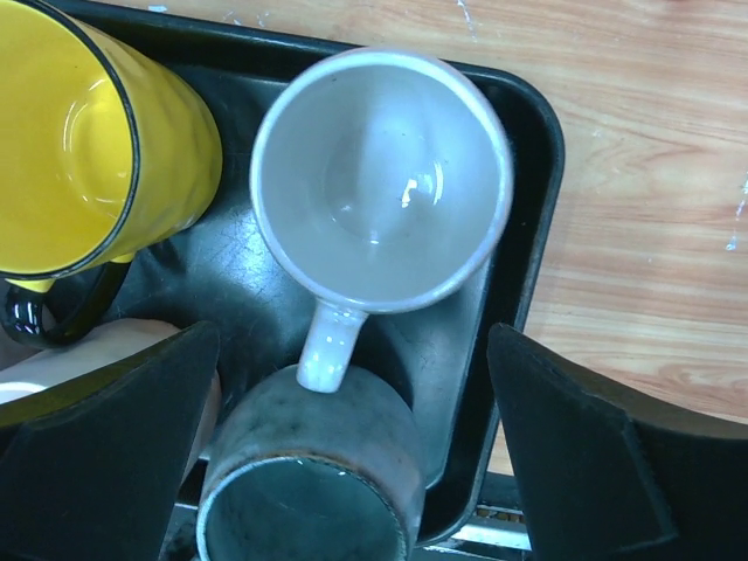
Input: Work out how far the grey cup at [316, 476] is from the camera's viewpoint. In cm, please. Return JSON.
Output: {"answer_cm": 22.3}
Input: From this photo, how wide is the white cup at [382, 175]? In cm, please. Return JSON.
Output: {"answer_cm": 7.7}
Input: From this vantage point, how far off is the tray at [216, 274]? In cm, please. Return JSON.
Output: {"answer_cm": 23.6}
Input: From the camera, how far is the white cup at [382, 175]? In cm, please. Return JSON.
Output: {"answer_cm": 20.3}
